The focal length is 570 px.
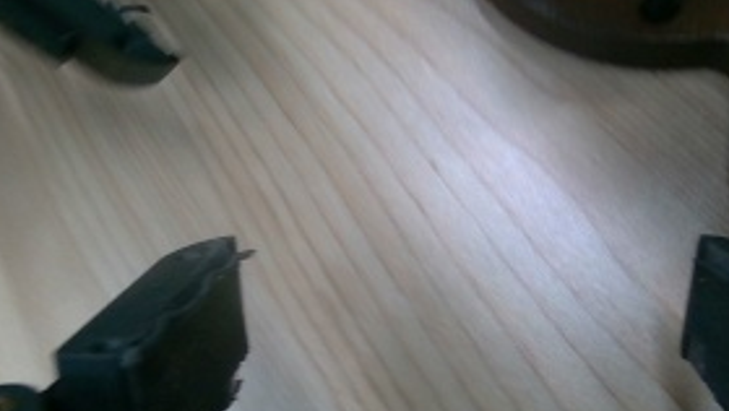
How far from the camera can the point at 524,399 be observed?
0.356 ft

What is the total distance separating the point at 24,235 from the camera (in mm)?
162

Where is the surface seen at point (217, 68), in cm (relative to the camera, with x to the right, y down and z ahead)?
(-4.1, -3.9, 16.8)

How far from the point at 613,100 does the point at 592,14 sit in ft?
0.066

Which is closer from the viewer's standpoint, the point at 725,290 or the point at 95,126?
the point at 725,290

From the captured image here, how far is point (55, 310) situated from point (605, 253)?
5.28 inches

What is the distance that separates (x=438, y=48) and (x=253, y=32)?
0.183ft

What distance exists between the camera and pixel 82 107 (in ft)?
0.579

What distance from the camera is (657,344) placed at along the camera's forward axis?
0.346 ft

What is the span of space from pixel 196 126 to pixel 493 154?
0.269 ft

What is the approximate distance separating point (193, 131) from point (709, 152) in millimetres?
129

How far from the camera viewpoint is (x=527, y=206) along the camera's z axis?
0.125 metres

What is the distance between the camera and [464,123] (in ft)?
0.453

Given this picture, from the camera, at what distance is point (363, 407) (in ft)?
0.384

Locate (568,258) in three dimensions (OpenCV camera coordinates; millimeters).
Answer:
(44, 11, 117)

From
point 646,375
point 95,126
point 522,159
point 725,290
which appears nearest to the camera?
point 725,290

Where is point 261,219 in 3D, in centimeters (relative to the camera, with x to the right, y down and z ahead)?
(-2.5, 0.4, 14.3)

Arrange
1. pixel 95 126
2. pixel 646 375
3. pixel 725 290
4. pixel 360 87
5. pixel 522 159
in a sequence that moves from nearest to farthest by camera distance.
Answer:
pixel 725 290, pixel 646 375, pixel 522 159, pixel 360 87, pixel 95 126

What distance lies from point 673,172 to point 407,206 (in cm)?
6.0

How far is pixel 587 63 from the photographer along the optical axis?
136 millimetres

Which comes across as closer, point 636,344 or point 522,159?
point 636,344

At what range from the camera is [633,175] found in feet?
0.396
